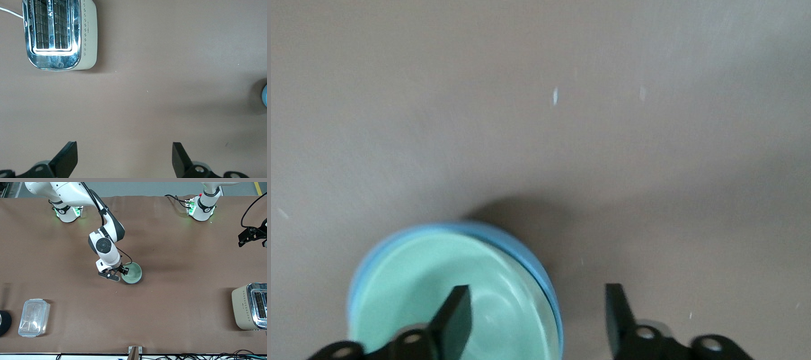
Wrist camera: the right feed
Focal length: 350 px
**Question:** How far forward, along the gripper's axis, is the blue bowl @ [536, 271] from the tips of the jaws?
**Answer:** 2.9 cm

